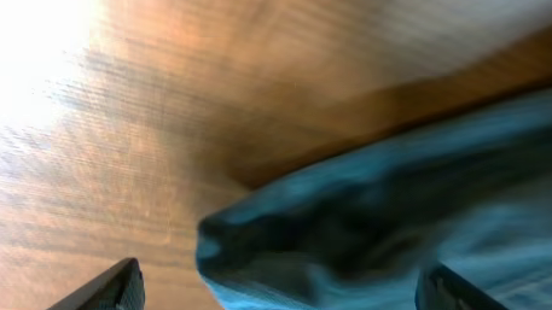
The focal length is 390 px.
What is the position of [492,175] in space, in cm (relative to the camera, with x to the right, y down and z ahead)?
(6.5, 0.6, 11.6)

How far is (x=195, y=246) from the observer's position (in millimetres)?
137

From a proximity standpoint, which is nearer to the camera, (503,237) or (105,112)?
(105,112)

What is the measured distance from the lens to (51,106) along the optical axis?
9.4cm

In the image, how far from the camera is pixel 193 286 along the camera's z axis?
0.512 ft

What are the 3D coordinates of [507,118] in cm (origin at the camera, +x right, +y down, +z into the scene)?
(6.2, -1.0, 10.2)

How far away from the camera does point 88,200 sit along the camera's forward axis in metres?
0.117

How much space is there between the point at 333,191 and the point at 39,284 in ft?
0.379

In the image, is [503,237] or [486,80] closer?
[486,80]

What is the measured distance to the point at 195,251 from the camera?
13.9 cm

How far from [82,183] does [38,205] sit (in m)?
0.018

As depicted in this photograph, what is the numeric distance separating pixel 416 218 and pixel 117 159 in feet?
0.295

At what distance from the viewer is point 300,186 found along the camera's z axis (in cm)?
11.5

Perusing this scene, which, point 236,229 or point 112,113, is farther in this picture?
point 236,229

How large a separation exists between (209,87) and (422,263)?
0.305 ft

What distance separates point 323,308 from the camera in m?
0.145

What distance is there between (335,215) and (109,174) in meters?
0.068

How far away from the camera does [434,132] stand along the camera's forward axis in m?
0.104

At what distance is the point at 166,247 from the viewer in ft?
0.448

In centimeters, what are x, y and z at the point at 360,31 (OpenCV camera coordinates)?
(1.9, -2.7, 8.5)
